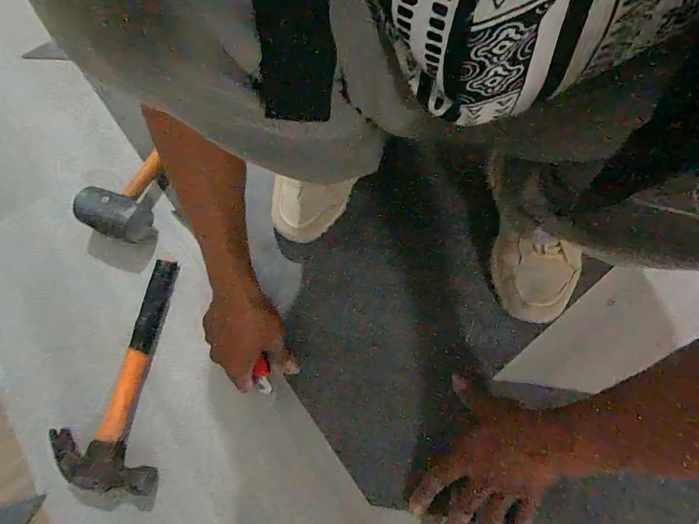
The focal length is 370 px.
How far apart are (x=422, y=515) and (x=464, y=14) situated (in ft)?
1.554

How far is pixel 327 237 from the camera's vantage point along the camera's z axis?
1.755 ft

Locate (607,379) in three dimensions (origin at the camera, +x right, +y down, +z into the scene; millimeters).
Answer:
(325, 148, 471)

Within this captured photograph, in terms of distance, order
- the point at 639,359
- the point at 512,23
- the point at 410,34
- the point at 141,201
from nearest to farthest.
the point at 512,23 → the point at 410,34 → the point at 639,359 → the point at 141,201

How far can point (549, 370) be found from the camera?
0.499 metres

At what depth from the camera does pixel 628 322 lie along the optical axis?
0.492 m

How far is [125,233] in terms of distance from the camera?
51.8 centimetres

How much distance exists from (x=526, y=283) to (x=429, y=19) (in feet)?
1.190

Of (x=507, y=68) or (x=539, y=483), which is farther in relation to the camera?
(x=539, y=483)

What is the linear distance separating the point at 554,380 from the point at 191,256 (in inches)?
20.83

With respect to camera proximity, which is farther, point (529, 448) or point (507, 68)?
point (529, 448)

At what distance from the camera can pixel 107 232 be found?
50.9 cm

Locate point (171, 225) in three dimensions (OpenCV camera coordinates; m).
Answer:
(-0.267, -0.054, 0.553)

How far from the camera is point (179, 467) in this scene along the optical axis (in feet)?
1.469

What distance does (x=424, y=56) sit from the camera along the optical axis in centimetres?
21.4

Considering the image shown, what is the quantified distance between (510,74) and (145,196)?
1.652ft

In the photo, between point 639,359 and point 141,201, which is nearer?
point 639,359

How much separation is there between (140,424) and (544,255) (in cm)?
54.2

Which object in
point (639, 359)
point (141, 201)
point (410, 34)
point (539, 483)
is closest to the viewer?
point (410, 34)

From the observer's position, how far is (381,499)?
43.3cm

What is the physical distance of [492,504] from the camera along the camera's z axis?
0.412 meters

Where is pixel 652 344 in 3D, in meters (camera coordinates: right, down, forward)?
(0.383, 0.104, 0.472)

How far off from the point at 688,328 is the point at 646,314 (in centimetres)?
6.9
